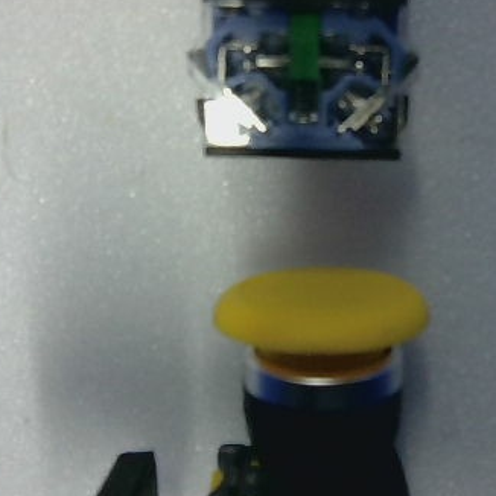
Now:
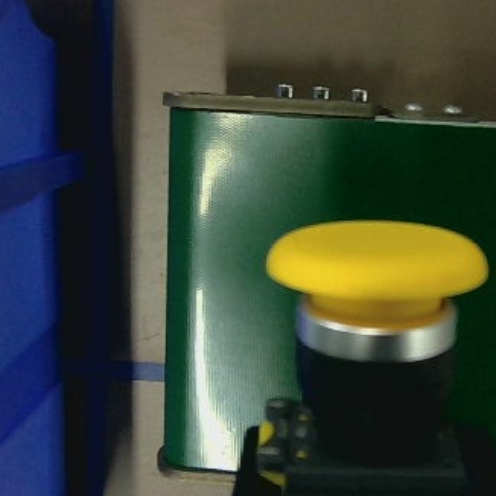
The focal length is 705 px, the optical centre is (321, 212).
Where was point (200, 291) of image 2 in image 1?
out of view
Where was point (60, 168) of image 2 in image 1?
out of view
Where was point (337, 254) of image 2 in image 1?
moved
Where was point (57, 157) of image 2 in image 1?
out of view
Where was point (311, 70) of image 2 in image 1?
out of view
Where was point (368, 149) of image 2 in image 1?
out of view
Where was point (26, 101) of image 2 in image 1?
out of view
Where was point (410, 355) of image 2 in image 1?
moved
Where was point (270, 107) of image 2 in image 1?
out of view
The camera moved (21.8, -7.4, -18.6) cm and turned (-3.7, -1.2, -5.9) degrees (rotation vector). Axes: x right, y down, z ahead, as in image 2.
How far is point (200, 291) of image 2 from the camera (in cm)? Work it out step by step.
Same point in image 1: out of view, so can't triangulate
Depth by eye ≈ 28.1 cm
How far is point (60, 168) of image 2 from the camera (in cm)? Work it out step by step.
Same point in image 1: out of view, so can't triangulate
Depth by eye ≈ 31.0 cm
